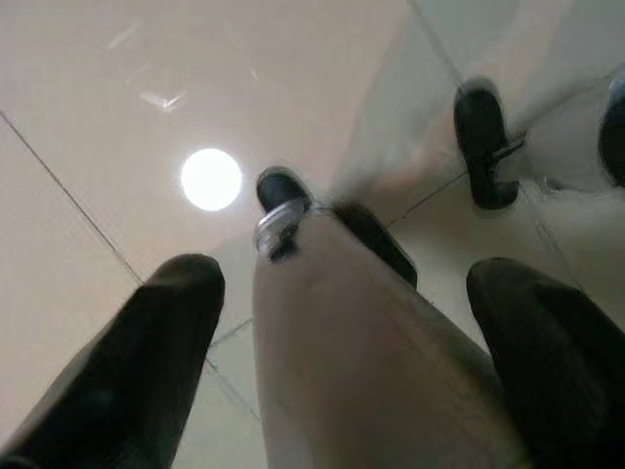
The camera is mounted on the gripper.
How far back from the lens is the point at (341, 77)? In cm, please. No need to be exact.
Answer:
53 centimetres
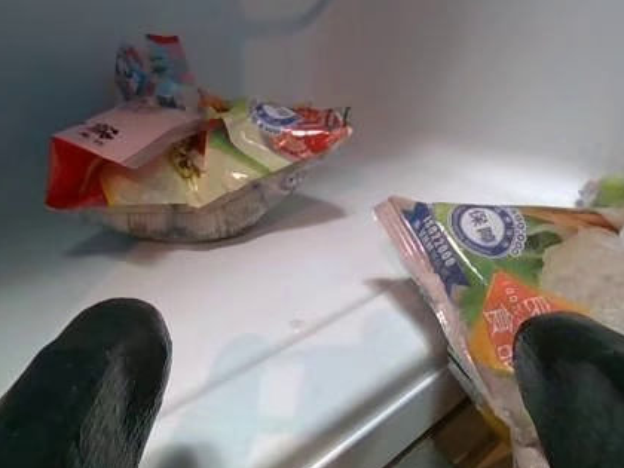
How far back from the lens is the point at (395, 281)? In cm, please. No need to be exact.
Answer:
21 centimetres
